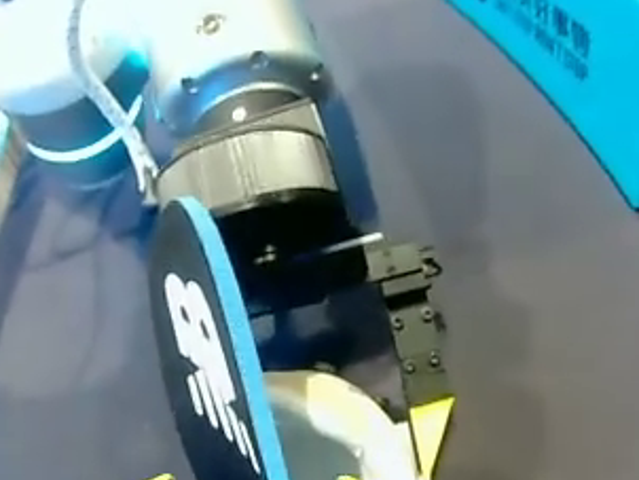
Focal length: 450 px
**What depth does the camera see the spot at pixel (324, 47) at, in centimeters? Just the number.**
46.6

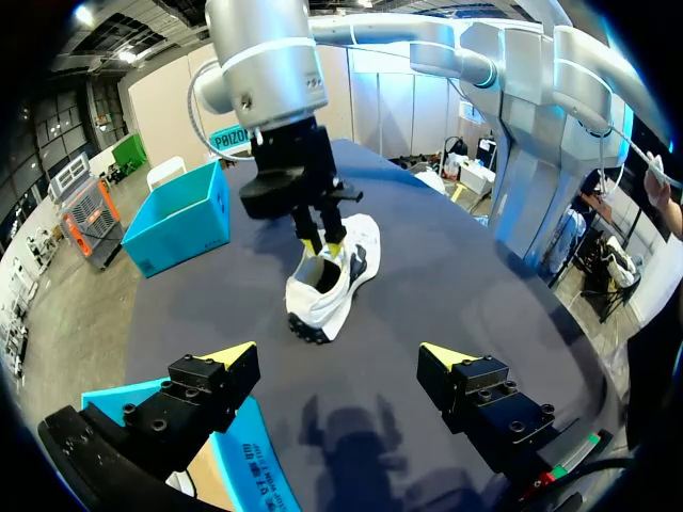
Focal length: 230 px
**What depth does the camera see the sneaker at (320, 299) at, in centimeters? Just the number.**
30.7

